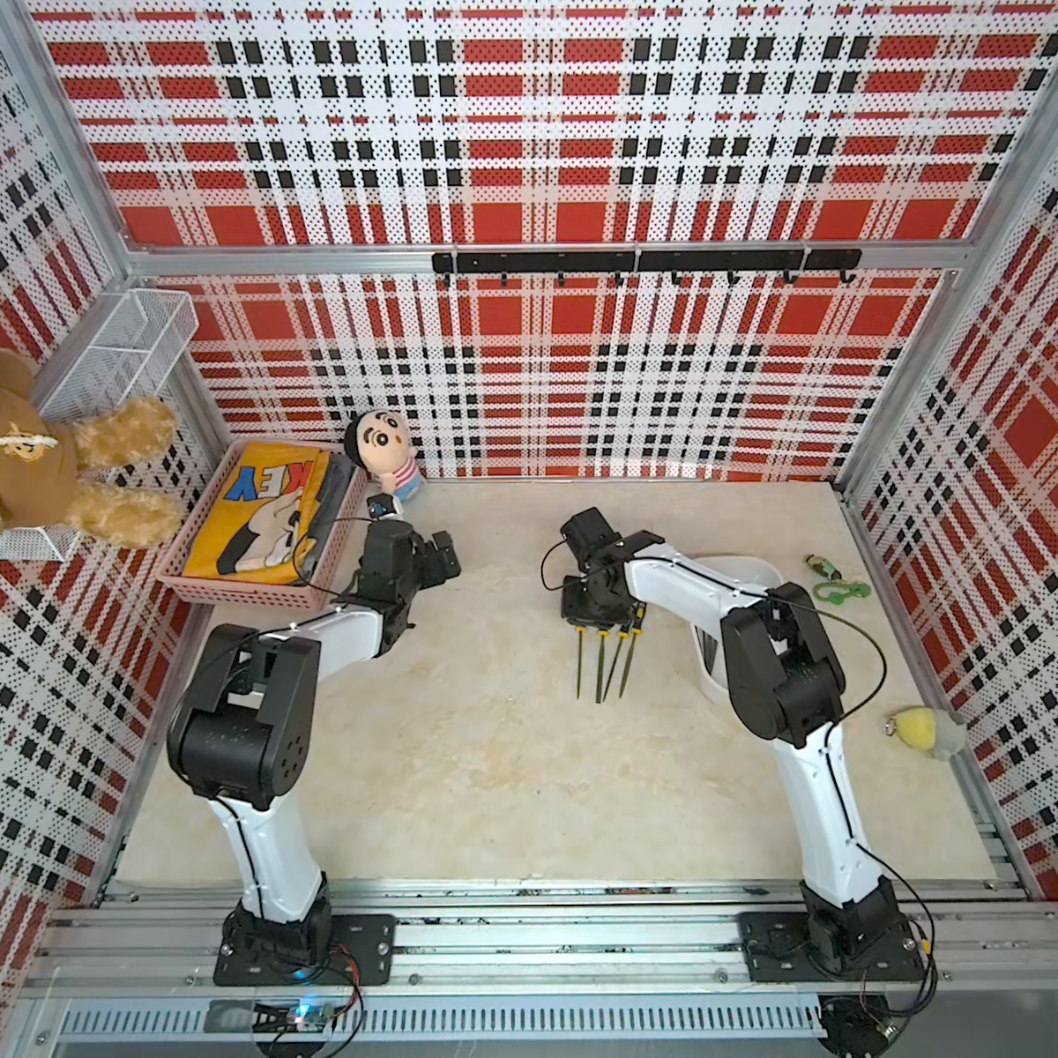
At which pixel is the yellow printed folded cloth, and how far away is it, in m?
(260, 523), 1.087 m
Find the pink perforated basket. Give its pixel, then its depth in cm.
(264, 593), 102.1 cm
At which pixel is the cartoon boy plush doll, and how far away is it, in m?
(378, 438), 1.106 m
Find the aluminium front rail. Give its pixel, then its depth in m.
(576, 929), 0.775 m
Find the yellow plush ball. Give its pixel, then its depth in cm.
(916, 725), 87.7 cm
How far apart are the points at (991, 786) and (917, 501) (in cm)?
44.9
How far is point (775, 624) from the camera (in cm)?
64.3
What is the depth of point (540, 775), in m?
0.881
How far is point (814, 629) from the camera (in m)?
0.611
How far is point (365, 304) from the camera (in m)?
0.999
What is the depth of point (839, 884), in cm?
63.4
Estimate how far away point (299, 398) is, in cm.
114.6
